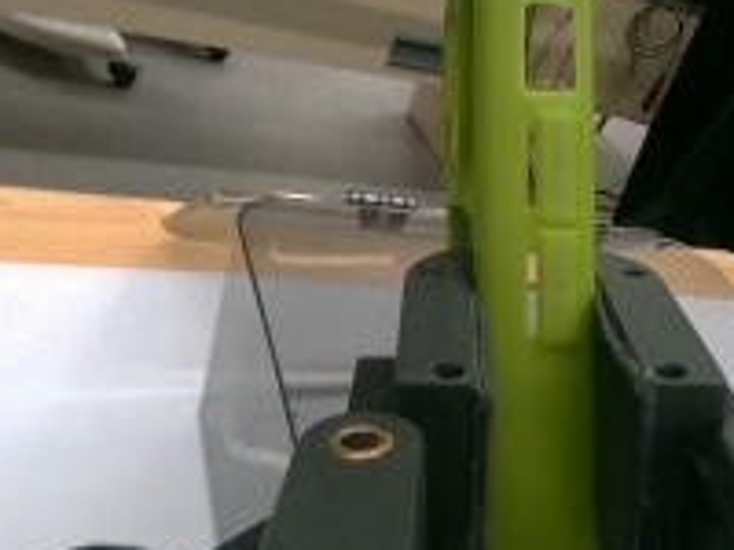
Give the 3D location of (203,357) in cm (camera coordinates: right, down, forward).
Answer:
(-7.3, 3.7, 37.1)

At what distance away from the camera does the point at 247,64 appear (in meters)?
2.25

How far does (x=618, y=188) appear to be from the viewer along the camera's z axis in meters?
2.17

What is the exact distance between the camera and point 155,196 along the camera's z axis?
5.244ft

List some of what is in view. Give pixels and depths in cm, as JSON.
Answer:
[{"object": "case", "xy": [522, 218], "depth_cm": 9.4}]

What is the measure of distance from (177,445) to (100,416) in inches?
1.29

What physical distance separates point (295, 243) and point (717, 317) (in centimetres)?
19.4

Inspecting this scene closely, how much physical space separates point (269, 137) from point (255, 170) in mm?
174

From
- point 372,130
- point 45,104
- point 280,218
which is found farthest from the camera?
point 372,130

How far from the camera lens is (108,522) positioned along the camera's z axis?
29.3 centimetres

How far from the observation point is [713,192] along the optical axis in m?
1.47

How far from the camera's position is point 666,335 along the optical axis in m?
0.08

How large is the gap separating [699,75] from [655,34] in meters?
0.24

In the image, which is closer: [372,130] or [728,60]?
[728,60]

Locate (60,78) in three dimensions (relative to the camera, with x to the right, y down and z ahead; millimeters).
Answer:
(-691, -449, 1886)

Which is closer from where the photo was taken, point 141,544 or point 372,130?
point 141,544

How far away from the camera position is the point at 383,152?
2041 mm

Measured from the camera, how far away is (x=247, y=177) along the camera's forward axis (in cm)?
175.7
